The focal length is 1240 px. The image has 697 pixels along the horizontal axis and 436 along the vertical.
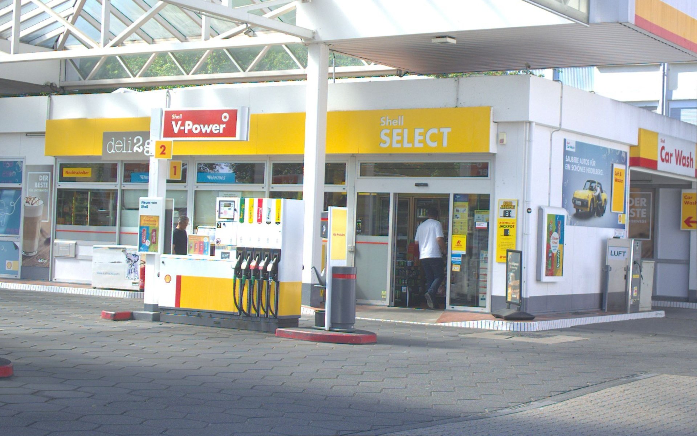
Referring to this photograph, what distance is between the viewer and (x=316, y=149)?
2309cm

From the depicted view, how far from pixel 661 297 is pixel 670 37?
6.76m

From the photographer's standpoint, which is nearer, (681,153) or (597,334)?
(597,334)

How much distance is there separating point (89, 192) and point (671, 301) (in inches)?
556

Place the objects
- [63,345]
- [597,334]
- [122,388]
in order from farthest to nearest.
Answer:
[597,334] → [63,345] → [122,388]

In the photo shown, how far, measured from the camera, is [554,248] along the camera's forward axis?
22.2m

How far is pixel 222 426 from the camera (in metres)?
9.60

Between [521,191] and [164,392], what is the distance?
11784 mm

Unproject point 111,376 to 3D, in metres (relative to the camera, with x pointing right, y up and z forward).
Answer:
(-2.31, -1.59, 12.27)

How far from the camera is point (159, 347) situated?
49.9ft

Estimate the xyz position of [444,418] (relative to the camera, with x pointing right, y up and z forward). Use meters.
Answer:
(0.86, -1.77, 10.86)

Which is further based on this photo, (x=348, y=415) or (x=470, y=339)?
(x=470, y=339)

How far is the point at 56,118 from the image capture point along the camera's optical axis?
2810 cm

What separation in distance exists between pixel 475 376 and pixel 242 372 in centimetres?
263

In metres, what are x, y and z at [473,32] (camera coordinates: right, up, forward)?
(2.19, 3.09, 21.40)

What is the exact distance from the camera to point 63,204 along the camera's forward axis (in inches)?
1109

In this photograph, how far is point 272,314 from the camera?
18.1 metres

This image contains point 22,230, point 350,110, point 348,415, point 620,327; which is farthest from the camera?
point 22,230

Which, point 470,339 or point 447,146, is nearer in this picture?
point 470,339

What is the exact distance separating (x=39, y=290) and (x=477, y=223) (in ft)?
30.1

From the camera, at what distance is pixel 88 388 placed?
11.4 metres

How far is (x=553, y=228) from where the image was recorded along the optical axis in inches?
874

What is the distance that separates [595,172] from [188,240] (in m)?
7.89
